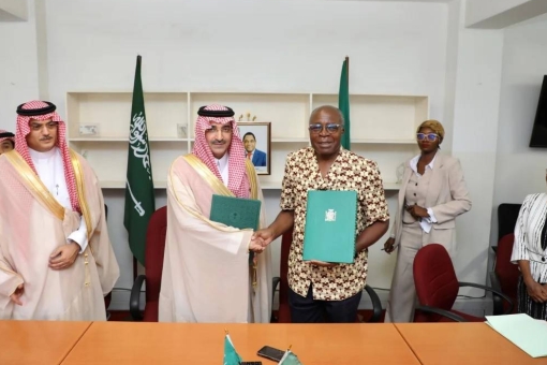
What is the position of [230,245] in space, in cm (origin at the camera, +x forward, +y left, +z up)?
(202, 22, -32)

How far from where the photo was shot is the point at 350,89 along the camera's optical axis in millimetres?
3920

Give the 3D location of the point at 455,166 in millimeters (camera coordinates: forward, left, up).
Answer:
(3104, -1403, 122)

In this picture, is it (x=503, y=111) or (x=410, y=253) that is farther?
(x=503, y=111)

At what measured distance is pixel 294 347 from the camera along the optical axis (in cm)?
153

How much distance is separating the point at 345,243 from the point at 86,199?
4.70 ft

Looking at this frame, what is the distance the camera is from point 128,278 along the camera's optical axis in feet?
13.1

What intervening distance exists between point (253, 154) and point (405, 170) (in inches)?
53.6

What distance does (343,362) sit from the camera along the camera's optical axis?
1451mm

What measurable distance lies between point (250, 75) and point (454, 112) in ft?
6.47

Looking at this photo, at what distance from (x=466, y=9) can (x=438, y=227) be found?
2.08 m

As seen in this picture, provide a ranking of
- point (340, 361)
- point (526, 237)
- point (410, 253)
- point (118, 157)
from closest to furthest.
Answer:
1. point (340, 361)
2. point (526, 237)
3. point (410, 253)
4. point (118, 157)

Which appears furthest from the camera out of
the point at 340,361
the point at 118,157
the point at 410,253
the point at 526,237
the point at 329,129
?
the point at 118,157

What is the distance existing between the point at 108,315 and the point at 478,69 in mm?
4182

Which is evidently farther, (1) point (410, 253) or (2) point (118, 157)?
(2) point (118, 157)

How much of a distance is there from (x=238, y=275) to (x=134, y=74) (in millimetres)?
2476

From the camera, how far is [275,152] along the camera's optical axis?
3.97 meters

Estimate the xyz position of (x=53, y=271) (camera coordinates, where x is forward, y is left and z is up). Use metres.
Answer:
(2.00, 1.14, -0.46)

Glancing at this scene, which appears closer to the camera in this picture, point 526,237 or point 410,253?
point 526,237

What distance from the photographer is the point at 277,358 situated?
4.71 feet

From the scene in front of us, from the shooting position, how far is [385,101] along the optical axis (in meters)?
4.00

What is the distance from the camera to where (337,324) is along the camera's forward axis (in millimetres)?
1719

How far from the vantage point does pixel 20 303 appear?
1.97 m
